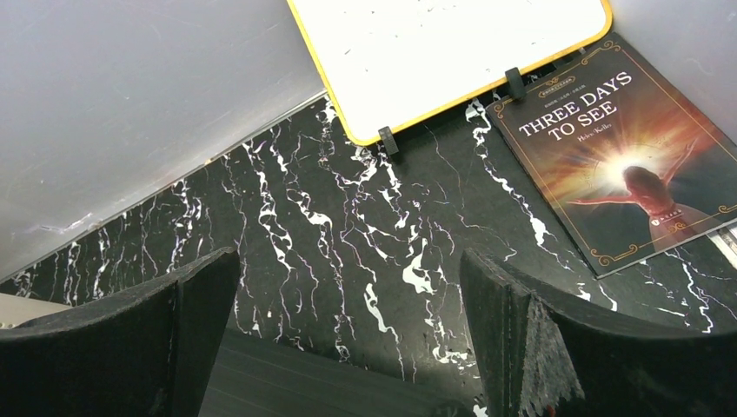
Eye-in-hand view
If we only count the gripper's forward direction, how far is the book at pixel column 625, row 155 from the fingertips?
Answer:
Roughly 0.173 meters.
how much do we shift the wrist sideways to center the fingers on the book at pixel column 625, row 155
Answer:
Roughly 0.247 meters to the right.
